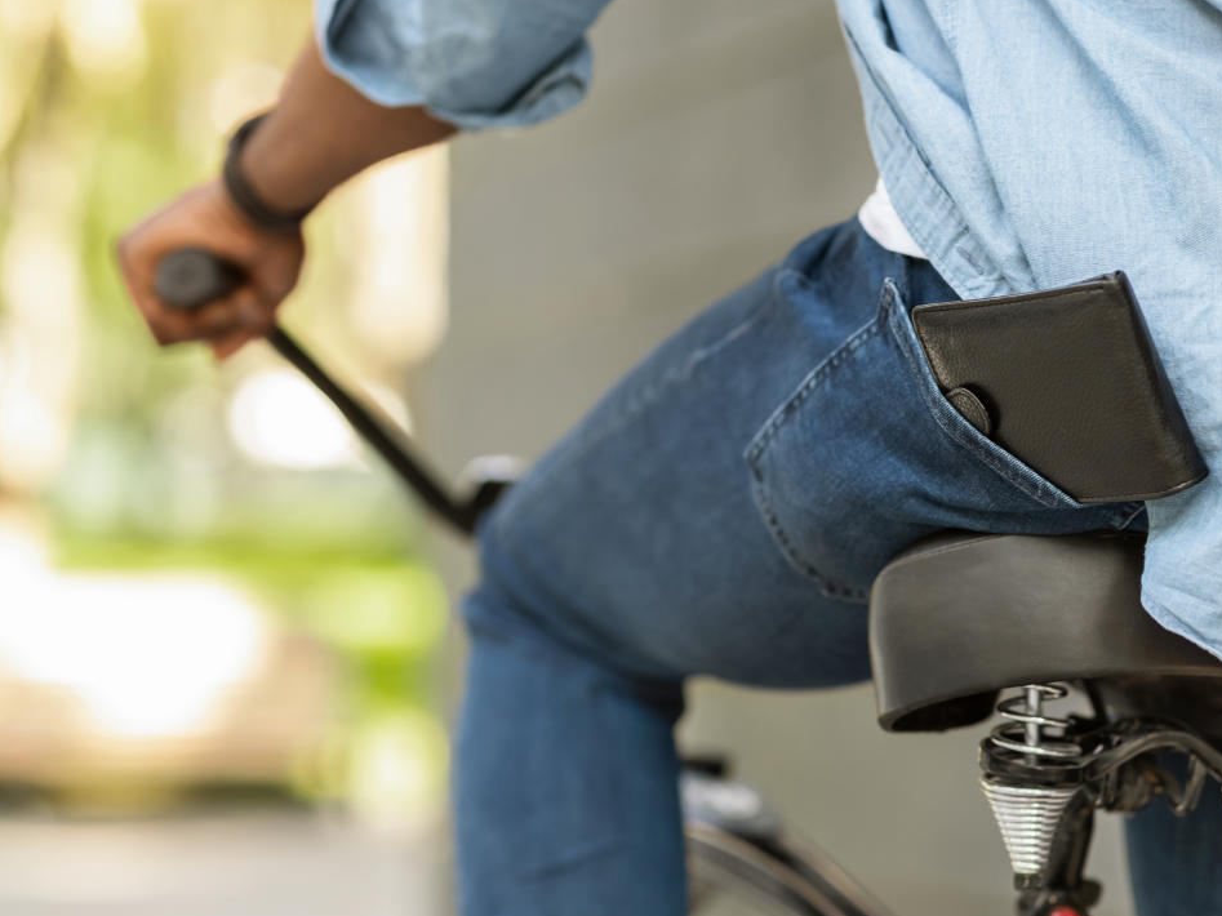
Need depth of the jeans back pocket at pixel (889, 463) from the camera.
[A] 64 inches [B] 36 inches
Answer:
B
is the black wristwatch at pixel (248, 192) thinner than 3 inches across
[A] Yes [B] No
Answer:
A
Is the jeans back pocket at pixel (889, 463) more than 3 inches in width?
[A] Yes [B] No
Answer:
A
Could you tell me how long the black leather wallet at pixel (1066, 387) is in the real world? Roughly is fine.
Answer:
5 inches
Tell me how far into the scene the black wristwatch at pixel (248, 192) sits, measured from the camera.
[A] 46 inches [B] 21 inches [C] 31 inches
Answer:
A
